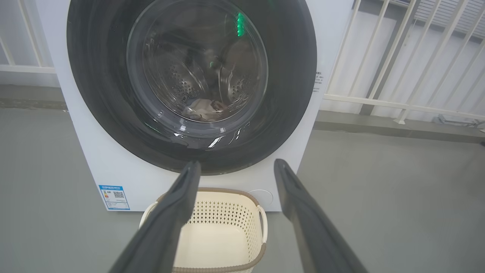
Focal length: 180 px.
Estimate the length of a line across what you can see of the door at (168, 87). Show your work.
Actual size ≈ 42.9 cm
Edge pixels: (78, 87), (312, 87)
Size in the image = 312 − 78 = 234 px
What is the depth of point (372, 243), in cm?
56.9
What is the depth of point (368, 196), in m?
0.762
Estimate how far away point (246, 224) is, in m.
0.544
